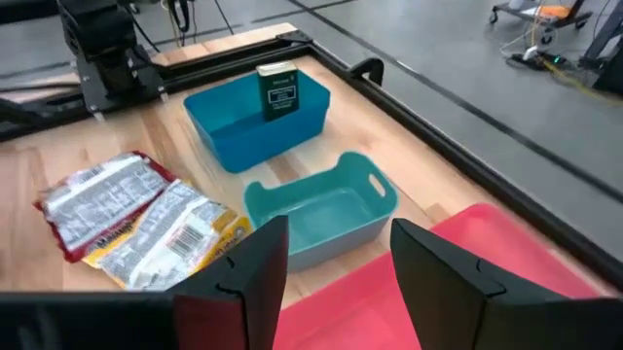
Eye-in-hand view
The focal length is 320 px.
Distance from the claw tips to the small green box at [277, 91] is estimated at 40.8 cm.
